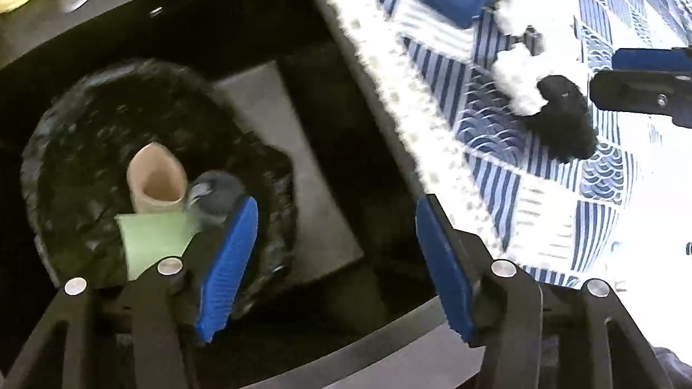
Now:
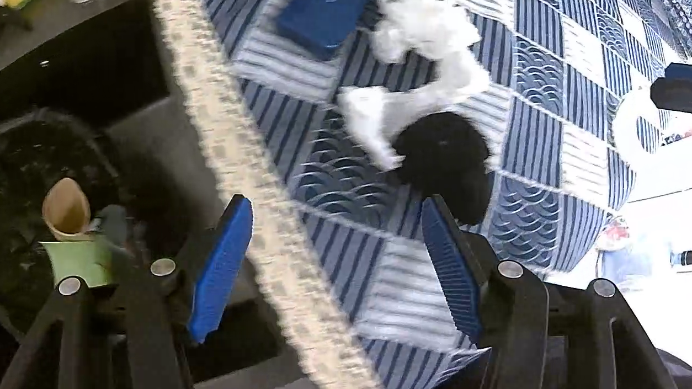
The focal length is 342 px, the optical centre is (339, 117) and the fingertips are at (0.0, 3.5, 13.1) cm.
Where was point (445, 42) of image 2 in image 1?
[549, 21]
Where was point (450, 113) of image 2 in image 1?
[562, 77]
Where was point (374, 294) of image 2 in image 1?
[517, 222]
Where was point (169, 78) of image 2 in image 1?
[335, 30]
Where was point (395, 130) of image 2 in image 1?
[530, 86]
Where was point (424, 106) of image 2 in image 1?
[543, 69]
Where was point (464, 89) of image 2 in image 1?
[568, 58]
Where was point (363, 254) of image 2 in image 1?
[507, 188]
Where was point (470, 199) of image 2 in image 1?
[583, 144]
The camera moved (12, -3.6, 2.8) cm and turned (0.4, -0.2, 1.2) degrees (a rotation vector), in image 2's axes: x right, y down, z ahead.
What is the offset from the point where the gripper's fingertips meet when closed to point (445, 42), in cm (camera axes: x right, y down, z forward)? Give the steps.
Same point in image 1: (549, 21)
Lens distortion: too large to triangulate
Depth ≈ 22.9 cm
Right of the camera ≈ 7.5 cm
Down from the camera ≈ -5.2 cm
Offset = (right, down, depth) − fingertips = (7.5, -5.2, 22.9) − (0.0, 3.5, 13.1) = (7.5, -8.7, 9.8) cm
Would the fingertips close on that exact spot? no
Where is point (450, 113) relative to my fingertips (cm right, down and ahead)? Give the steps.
Same point in image 1: (562, 77)
Lens distortion: too large to triangulate
Depth ≈ 22.2 cm
Right of the camera ≈ 7.5 cm
Down from the camera ≈ -0.2 cm
Offset = (right, down, depth) − fingertips = (7.5, -0.2, 22.2) − (0.0, 3.5, 13.1) = (7.5, -3.7, 9.1) cm
Would the fingertips close on that exact spot? no
